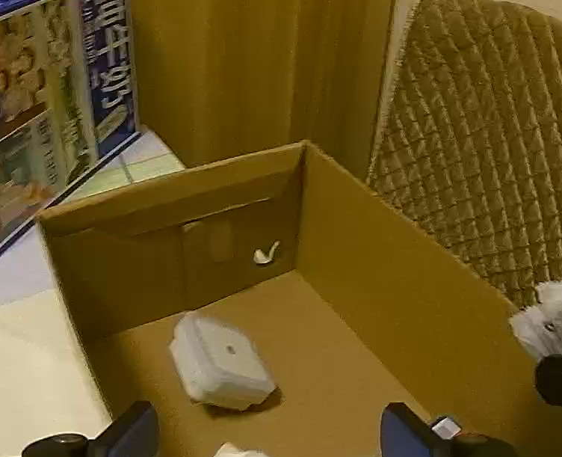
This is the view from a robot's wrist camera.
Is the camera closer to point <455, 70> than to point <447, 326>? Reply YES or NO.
NO
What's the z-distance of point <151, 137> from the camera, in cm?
70.8 centimeters
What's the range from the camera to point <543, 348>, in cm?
19.9 centimeters
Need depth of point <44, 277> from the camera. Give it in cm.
48.3 centimeters
